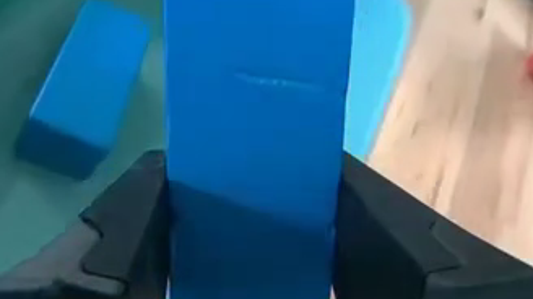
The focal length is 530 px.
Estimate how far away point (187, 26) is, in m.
0.09
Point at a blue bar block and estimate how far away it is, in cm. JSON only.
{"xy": [260, 83], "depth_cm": 8.6}
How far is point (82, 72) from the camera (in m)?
0.19
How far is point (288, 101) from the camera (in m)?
0.09
